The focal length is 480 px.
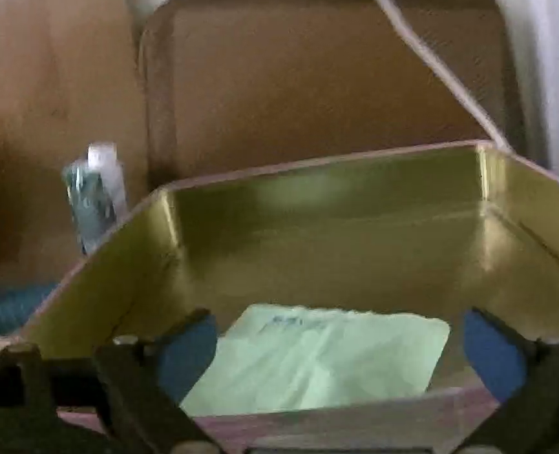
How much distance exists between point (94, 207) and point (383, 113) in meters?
0.276

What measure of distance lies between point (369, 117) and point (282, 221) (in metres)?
0.123

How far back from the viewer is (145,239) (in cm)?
38.2

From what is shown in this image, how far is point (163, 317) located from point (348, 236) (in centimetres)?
17.4

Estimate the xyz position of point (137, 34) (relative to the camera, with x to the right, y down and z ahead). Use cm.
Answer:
(-14.3, -18.4, 43.1)

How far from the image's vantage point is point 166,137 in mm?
451

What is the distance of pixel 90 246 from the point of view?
42.3 cm

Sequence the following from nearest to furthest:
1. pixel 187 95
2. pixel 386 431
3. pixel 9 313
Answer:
pixel 386 431 → pixel 9 313 → pixel 187 95

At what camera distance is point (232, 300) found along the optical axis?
351 millimetres

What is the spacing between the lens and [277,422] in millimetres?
130

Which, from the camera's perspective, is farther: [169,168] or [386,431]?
[169,168]

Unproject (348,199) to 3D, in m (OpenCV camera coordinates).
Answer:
(0.060, -0.024, 0.421)

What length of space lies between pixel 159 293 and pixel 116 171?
133 mm

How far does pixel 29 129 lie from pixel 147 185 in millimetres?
146

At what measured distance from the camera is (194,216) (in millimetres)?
430

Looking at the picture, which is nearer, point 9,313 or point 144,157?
point 9,313

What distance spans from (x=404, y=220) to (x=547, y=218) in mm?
154

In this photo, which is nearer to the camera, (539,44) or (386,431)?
(386,431)

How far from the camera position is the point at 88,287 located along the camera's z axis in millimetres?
270

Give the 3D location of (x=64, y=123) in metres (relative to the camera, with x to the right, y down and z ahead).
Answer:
(-0.222, -0.102, 0.453)

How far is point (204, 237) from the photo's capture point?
1.434 feet

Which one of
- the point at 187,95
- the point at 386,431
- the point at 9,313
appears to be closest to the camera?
the point at 386,431

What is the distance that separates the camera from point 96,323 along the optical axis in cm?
26.5
